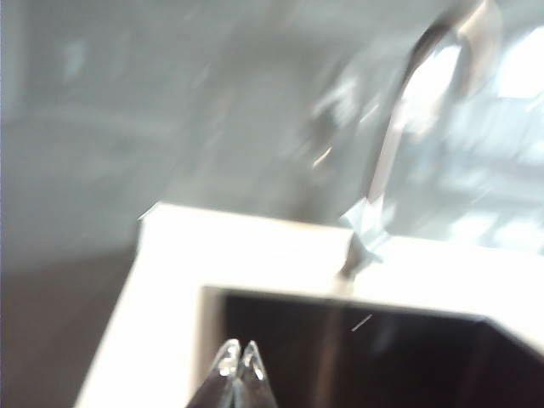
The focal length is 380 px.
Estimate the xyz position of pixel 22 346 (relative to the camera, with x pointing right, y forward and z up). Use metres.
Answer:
(-0.416, 0.625, -0.229)

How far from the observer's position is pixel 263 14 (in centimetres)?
59.7

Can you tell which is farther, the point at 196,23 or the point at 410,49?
the point at 410,49

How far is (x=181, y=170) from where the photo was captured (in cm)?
62.9

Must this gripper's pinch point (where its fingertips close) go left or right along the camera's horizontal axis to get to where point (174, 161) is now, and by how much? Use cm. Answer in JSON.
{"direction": "left", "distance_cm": 16.0}

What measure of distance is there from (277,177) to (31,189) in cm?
38.3

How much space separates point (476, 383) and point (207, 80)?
645 mm

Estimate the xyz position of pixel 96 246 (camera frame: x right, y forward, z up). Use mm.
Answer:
(-295, 625, -66)

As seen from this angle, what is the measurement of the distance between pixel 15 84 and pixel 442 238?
755 millimetres

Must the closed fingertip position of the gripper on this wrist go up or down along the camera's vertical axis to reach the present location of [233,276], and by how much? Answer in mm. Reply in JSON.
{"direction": "down", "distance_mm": 67}

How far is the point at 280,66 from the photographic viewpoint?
61.8 cm

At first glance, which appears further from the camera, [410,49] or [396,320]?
[410,49]

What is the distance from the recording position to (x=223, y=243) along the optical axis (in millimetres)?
657

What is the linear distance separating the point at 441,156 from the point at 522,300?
1.036 ft

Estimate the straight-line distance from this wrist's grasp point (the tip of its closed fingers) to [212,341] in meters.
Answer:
0.319

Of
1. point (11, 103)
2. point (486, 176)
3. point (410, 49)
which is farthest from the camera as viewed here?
point (486, 176)

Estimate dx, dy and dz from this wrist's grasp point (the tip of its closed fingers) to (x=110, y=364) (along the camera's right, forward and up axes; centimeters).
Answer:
(-13.5, 23.8, -9.9)

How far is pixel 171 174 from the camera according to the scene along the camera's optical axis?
628mm

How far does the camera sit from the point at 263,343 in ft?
1.802

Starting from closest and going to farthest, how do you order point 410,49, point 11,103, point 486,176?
point 11,103, point 410,49, point 486,176

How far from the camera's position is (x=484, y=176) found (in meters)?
0.724

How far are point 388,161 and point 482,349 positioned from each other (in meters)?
0.340

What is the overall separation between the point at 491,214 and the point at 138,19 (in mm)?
704

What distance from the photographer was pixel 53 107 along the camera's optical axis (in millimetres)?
574

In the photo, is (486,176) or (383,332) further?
(486,176)

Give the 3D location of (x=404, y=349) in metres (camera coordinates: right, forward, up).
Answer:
(0.193, 0.599, -0.224)

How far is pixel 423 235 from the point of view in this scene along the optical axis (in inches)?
28.87
